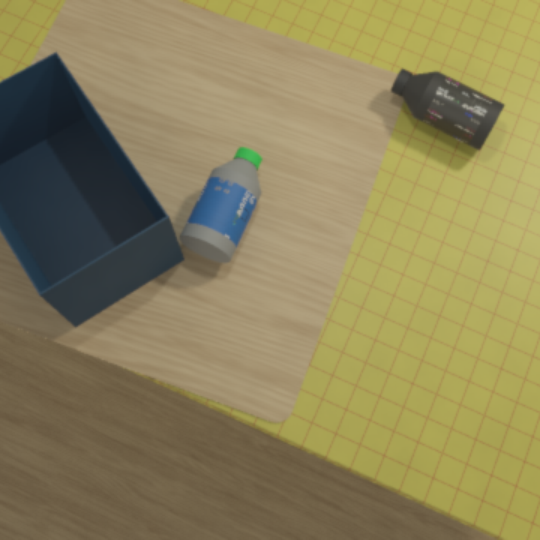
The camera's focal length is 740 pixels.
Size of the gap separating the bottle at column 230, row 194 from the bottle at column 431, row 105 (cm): 18 centimetres
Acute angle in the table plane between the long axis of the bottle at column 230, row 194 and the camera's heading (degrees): 23°
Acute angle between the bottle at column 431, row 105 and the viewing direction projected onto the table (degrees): 60°
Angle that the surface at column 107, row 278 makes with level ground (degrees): 90°
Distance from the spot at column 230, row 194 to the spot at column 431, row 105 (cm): 25 centimetres
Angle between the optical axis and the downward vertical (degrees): 17°
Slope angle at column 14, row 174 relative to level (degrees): 0°
